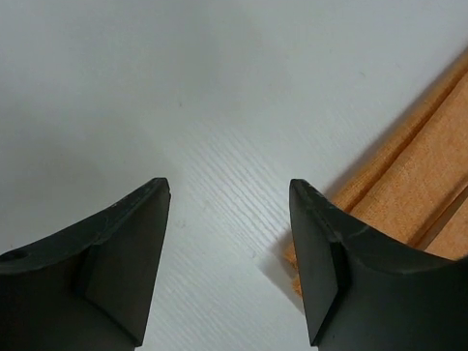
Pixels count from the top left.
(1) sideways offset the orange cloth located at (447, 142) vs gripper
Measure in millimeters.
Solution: Best guess: 157 mm to the right.
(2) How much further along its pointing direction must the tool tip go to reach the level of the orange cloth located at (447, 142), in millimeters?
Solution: Around 100 mm to go.
